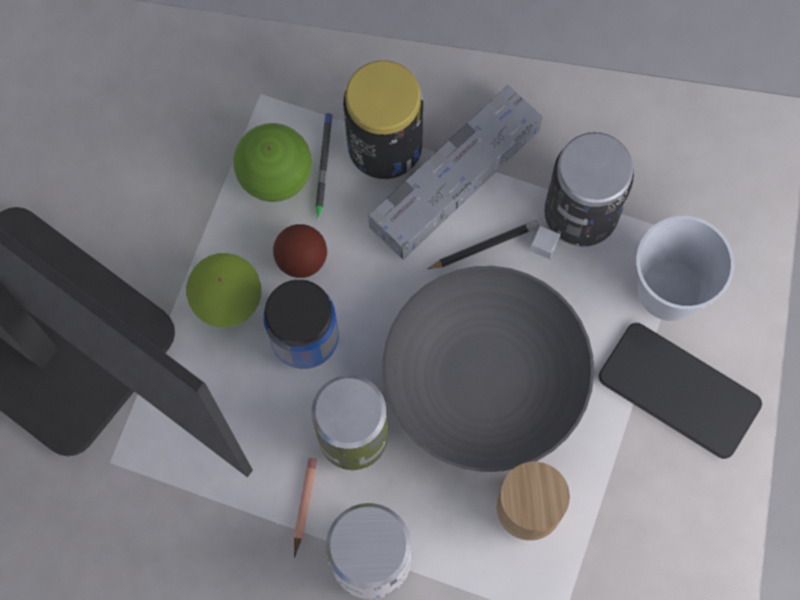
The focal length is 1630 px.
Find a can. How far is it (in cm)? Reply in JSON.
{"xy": [369, 550], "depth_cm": 140.7}
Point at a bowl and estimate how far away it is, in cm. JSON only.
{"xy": [488, 368], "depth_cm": 155.8}
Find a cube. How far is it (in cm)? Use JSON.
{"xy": [544, 242], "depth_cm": 157.4}
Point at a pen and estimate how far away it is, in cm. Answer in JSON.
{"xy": [304, 503], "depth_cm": 152.0}
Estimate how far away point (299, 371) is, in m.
1.563
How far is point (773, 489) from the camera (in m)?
2.211
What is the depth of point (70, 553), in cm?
151.7
